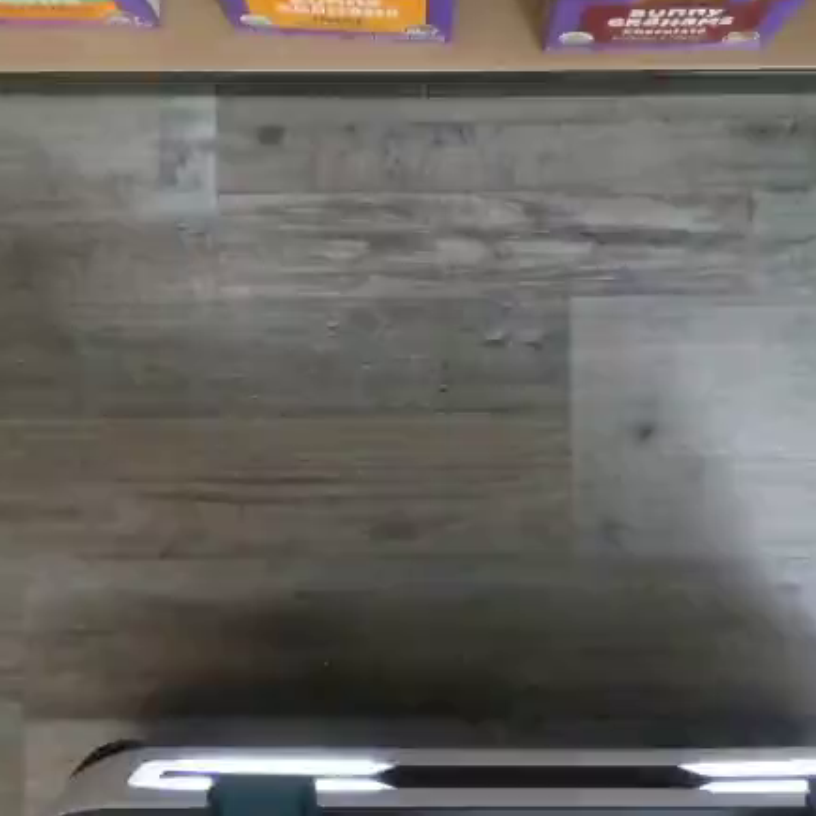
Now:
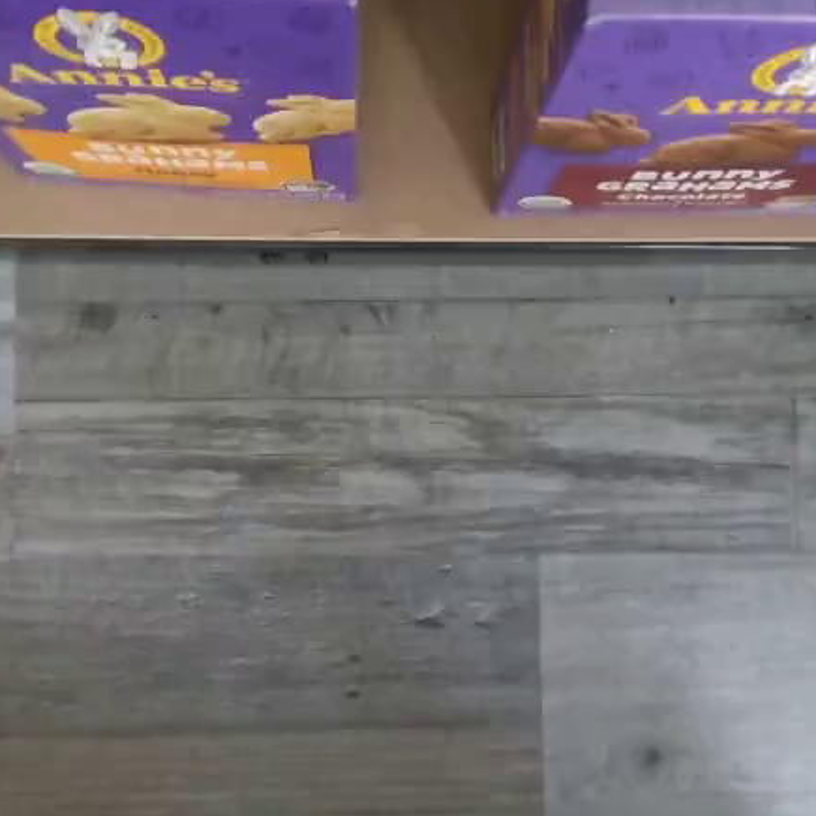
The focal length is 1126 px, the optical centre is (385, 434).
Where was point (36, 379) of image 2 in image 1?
[231, 178]
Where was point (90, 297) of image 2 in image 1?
[267, 121]
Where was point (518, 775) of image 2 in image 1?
[554, 443]
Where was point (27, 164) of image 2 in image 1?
[242, 17]
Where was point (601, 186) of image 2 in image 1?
[610, 23]
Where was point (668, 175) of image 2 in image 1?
[652, 13]
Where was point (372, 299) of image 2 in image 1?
[458, 121]
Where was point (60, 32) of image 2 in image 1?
out of view
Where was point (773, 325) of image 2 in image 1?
[737, 137]
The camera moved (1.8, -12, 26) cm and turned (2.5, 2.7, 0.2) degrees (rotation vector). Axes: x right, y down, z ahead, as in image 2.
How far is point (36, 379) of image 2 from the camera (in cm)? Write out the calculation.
Match in image 1: (231, 178)
Lens distortion: small
Without the rotation = (231, 178) rotated by (-2.5, -2.7, -0.2) degrees = (177, 228)
Disparity in y = 228 − 379 = -151 px
Pixels from centre = 228 − 434 = -206 px
Depth = (focal length × move down − pixels from centre × move ahead) / disparity = (1126 × (-12) − (-206) × 26) / (-151) = (-13512 − (-5356)) / (-151) = -8156 / (-151) = 54.0 cm
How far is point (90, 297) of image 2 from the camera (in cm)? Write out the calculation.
Match in image 1: (267, 121)
Lens distortion: small
Without the rotation = (267, 121) rotated by (-2.5, -2.7, -0.2) degrees = (214, 172)
Disparity in y = 172 − 297 = -125 px
Pixels from centre = 172 − 434 = -262 px
Depth = (focal length × move down − pixels from centre × move ahead) / disparity = (1126 × (-12) − (-262) × 26) / (-125) = (-13512 − (-6812)) / (-125) = -6700 / (-125) = 53.6 cm
